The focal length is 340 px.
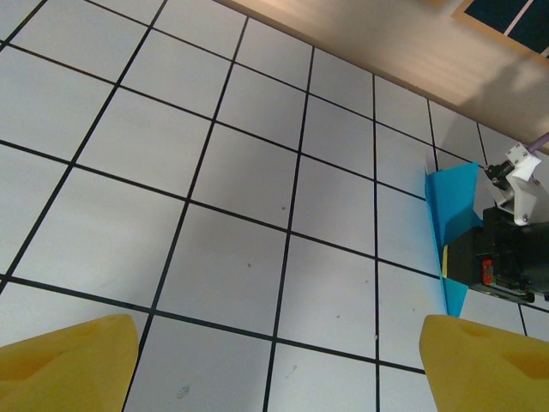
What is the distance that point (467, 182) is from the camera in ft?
1.194

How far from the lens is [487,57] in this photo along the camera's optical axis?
0.490 meters

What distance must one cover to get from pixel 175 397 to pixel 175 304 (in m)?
0.064

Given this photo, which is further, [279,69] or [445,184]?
[279,69]

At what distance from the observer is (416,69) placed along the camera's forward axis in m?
0.518

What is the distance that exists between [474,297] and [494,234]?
0.126 metres

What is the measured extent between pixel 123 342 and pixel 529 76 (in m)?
0.640

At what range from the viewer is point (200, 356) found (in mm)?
252

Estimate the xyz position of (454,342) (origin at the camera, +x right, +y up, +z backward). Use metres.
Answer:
(0.042, -0.031, -0.078)

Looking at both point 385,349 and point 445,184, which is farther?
point 445,184

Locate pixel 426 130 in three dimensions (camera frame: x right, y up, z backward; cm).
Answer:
(22.3, 11.3, -49.0)

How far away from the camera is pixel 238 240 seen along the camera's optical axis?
306 mm

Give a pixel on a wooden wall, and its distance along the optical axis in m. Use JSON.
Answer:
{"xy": [386, 43], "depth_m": 0.490}

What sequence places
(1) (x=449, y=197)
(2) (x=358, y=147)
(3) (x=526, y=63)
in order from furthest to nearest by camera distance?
(3) (x=526, y=63) → (2) (x=358, y=147) → (1) (x=449, y=197)

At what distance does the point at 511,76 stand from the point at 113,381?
0.633m

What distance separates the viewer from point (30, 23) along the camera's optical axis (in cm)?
32.9

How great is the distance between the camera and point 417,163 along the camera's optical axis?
447mm

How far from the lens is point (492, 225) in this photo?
29.1 centimetres

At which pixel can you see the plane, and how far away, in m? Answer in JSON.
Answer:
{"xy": [450, 206], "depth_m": 0.377}
